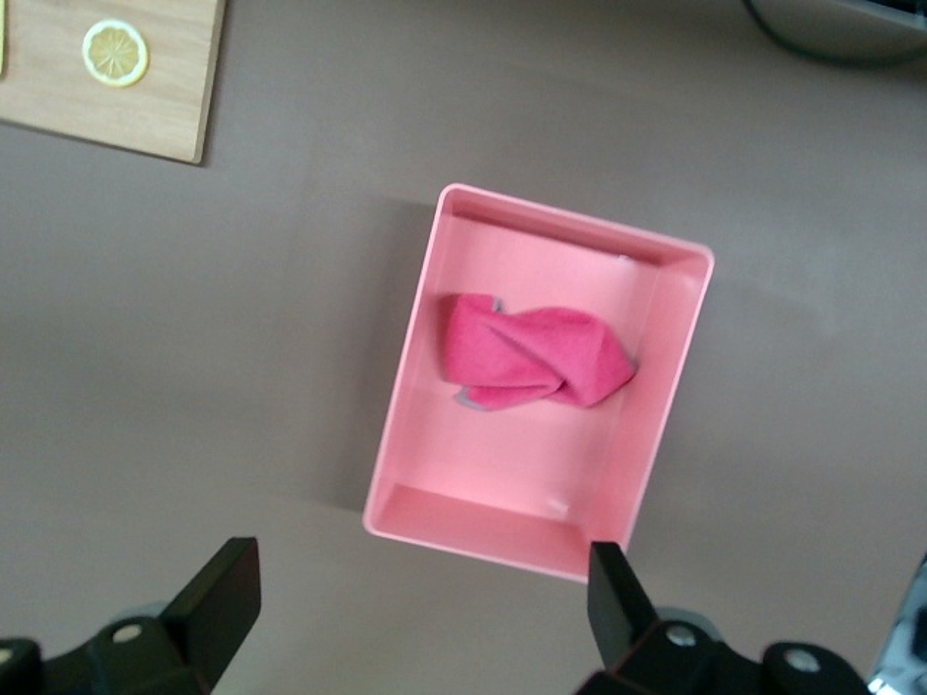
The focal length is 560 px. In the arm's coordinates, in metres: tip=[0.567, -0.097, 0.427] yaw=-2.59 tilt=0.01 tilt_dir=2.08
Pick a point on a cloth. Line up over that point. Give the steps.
Cloth: pixel (536, 355)
Spot straight below the gripper: (452, 360)
Offset right in the picture: about 0.081 m
Offset up in the picture: about 0.007 m
Picture right, in the arm's axes = (cos(yaw), sin(yaw)) = (cos(-2.59), sin(-2.59)) = (-0.852, -0.524)
Picture up, in the arm's axes = (-sin(yaw), cos(yaw)) = (0.524, -0.852)
Move = offset right * picture right + offset up * picture up = 0.081 * (-0.852, -0.524) + 0.007 * (0.524, -0.852) = (-0.065, -0.048) m
Goal = tip + move = (0.567, -0.097) + (-0.065, -0.048) = (0.502, -0.145) m
Length of the move = sqrt((-0.065)^2 + (-0.048)^2) = 0.081 m
Lined up already (within 0.02 m)? 0.081 >= 0.02, so no
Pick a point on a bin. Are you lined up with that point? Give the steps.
Bin: pixel (500, 526)
Spot straight below the gripper: (452, 360)
Offset right in the picture: about 0.046 m
Offset up in the picture: about -0.172 m
Picture right, in the arm's axes = (cos(yaw), sin(yaw)) = (cos(-2.59), sin(-2.59)) = (-0.852, -0.524)
Picture up, in the arm's axes = (-sin(yaw), cos(yaw)) = (0.524, -0.852)
Move = offset right * picture right + offset up * picture up = 0.046 * (-0.852, -0.524) + (-0.172) * (0.524, -0.852) = (-0.129, 0.122) m
Goal = tip + move = (0.567, -0.097) + (-0.129, 0.122) = (0.438, 0.025) m
Length of the move = sqrt((-0.129)^2 + 0.122^2) = 0.178 m
Lined up (within 0.02 m)? 0.178 >= 0.02, so no
